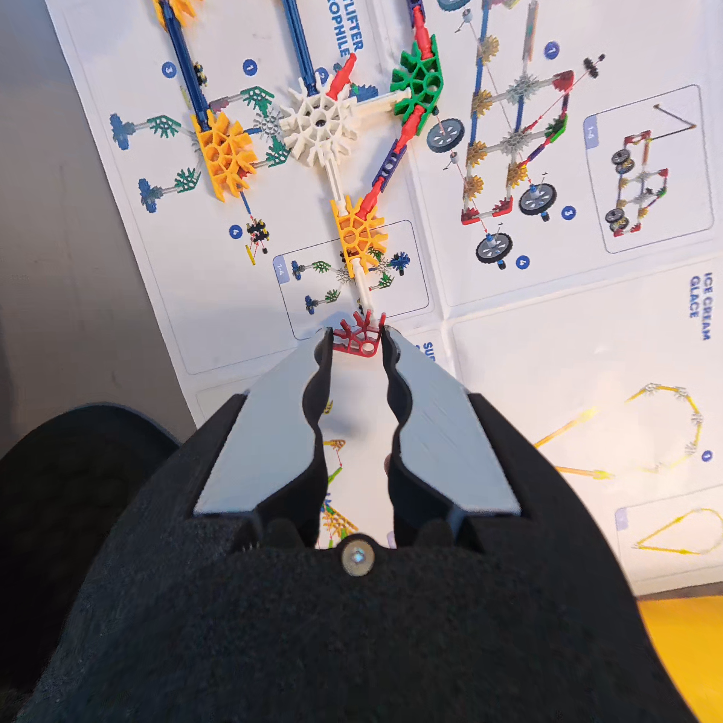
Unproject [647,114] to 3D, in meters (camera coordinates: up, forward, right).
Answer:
(0.116, 0.143, 0.135)

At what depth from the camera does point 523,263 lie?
0.155 metres

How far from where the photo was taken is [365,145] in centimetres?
14.8

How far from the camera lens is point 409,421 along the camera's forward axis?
84 mm

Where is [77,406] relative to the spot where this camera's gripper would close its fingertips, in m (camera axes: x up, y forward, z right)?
(-0.040, 0.017, -0.159)

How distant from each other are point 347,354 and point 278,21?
0.517 feet

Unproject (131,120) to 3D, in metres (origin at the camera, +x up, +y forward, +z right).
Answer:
(0.117, 0.147, -0.111)

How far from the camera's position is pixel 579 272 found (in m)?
0.154

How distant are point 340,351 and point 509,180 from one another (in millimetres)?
118

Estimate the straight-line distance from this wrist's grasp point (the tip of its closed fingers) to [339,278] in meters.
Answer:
0.032

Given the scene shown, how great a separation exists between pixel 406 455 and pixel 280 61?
0.603 ft

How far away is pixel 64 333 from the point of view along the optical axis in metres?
0.164

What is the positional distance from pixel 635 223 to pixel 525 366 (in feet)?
0.282

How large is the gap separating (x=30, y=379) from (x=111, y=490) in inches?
3.09

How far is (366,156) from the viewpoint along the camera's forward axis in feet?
0.487

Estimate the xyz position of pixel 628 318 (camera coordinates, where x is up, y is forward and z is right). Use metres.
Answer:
(0.023, 0.157, 0.138)

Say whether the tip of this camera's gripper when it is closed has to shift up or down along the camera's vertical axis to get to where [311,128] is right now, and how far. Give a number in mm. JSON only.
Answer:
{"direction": "up", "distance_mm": 95}

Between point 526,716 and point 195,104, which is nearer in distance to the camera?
point 526,716

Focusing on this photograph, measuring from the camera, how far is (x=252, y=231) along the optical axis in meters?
0.155

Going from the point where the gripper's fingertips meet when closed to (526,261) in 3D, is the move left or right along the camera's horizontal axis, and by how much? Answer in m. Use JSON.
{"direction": "right", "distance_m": 0.084}

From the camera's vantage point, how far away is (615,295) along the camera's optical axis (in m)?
0.155

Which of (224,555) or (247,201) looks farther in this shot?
(247,201)

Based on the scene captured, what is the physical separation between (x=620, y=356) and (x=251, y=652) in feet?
0.646

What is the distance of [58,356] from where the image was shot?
0.546ft
